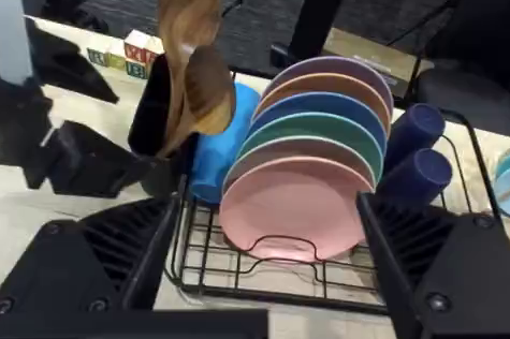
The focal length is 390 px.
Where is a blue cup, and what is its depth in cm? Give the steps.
Position in the image: (419, 179)
Opposite edges: (400, 163), (431, 199)
Apparent size = √((431 − 400)² + (199 − 163)²) = 48 px
Actual size ≈ 5.8 cm
Depth = focal length × actual size ÷ apparent size = 390 × 5.8 ÷ 48 = 47.1 cm
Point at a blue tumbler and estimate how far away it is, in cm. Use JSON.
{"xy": [419, 127], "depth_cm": 51.1}
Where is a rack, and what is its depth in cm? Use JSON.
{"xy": [213, 270], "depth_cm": 47.8}
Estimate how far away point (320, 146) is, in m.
0.400
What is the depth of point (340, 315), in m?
0.481
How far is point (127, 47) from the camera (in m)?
0.573
